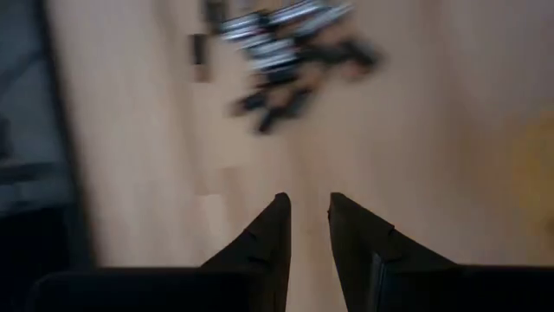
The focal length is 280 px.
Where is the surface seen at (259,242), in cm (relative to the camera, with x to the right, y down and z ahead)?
(-0.5, 2.0, 6.8)

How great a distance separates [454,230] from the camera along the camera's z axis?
19.9 cm

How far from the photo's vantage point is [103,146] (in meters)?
0.416

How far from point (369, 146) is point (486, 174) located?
0.262 ft

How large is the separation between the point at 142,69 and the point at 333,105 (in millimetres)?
259

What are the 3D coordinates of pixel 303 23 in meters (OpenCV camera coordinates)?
(0.021, -0.114, 0.236)

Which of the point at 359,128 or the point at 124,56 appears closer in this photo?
the point at 359,128

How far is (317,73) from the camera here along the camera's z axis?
9.42 inches

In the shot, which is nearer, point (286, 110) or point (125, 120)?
point (286, 110)

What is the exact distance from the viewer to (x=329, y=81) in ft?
0.770

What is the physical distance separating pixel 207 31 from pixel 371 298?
29.4 cm

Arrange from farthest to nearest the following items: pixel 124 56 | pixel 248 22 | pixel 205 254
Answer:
pixel 124 56 > pixel 205 254 > pixel 248 22

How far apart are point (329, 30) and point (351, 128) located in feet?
0.273

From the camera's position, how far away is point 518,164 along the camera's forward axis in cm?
17.8

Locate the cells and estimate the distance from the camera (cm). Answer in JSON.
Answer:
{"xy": [277, 48], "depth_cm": 24.9}

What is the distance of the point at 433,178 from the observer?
0.203m

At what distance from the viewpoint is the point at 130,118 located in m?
0.377

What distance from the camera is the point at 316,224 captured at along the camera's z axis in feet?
0.830
